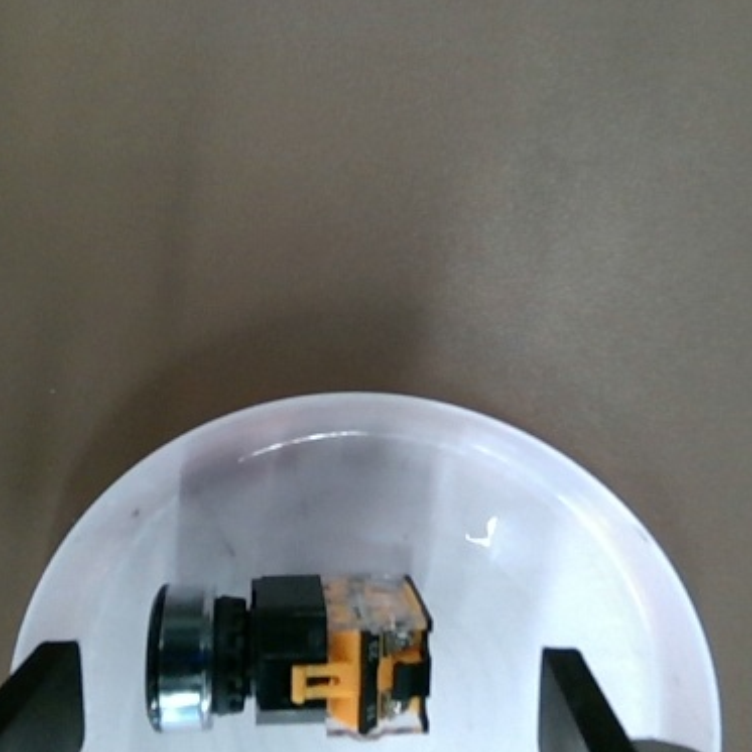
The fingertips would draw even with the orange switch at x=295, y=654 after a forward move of 17 mm.
